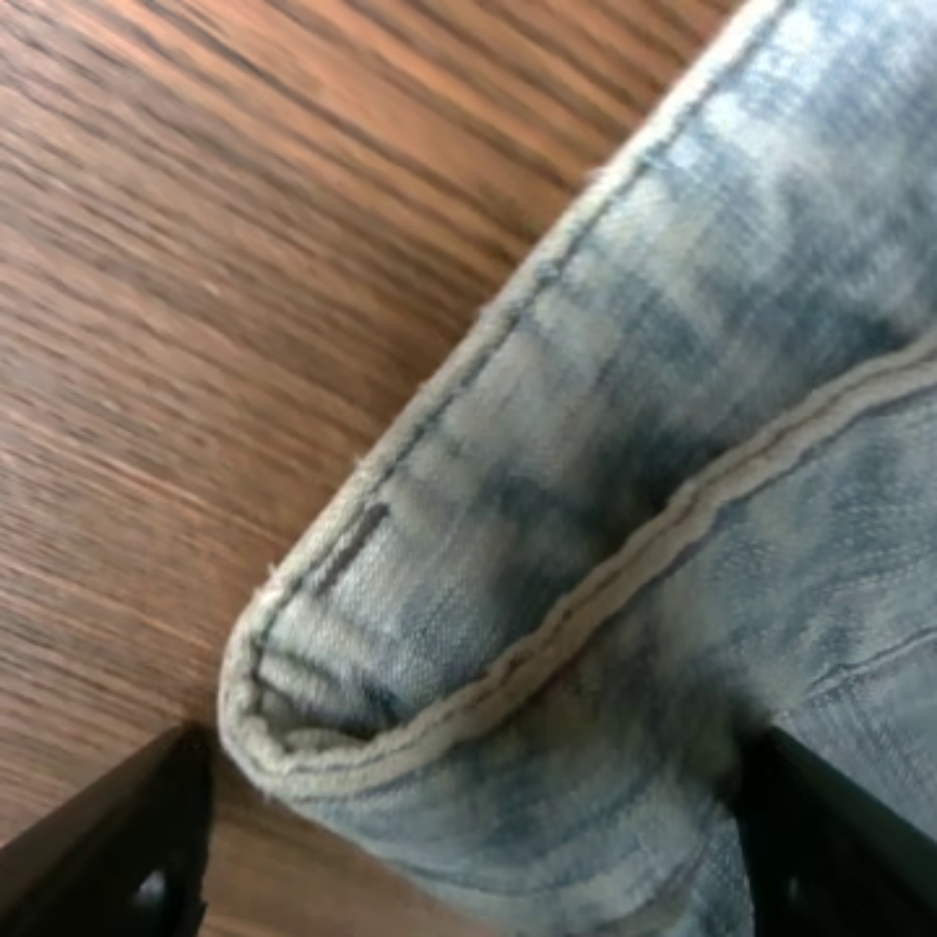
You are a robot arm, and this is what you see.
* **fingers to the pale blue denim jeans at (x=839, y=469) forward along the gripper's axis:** 0.012 metres.
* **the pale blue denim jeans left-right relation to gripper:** Right.
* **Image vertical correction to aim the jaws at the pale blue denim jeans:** Up.
